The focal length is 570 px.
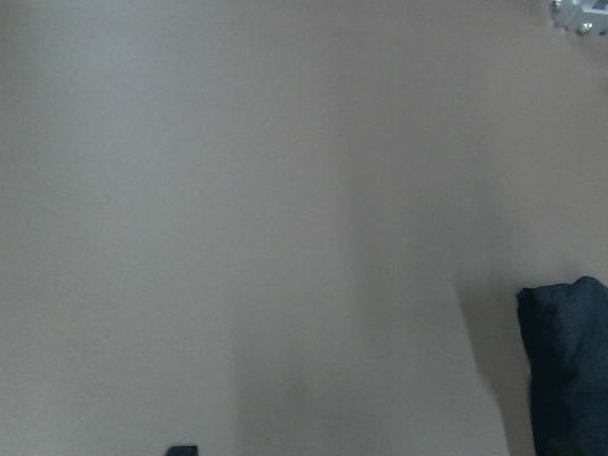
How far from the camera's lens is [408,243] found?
0.30 meters

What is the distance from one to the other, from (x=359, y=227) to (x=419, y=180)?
47 millimetres

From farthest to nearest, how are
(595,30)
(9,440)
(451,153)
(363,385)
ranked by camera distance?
(595,30) > (451,153) > (363,385) > (9,440)

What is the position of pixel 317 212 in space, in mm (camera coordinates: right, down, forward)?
(7, -8, 294)

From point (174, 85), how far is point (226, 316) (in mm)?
129

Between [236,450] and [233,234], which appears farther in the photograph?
[233,234]

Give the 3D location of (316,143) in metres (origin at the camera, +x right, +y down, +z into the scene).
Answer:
(0.007, -0.045, 0.311)

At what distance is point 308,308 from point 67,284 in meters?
0.11

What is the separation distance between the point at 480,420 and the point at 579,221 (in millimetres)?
134

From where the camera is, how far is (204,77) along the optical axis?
0.31 m

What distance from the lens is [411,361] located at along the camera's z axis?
27.1cm

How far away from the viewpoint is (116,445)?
0.23 metres

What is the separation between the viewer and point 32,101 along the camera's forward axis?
11.44 inches

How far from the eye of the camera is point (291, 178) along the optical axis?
0.30 m

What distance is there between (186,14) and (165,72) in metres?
0.04

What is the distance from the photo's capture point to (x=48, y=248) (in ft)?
0.86

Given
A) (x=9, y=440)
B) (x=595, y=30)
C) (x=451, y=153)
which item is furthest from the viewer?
(x=595, y=30)

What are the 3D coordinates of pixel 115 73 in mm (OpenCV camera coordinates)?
(-98, -80, 305)

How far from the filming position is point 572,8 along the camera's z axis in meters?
0.36

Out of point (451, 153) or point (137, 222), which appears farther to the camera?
point (451, 153)

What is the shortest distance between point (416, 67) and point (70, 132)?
0.642 feet

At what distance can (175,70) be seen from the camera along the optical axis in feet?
1.02

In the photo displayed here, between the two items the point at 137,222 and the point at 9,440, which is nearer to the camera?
the point at 9,440
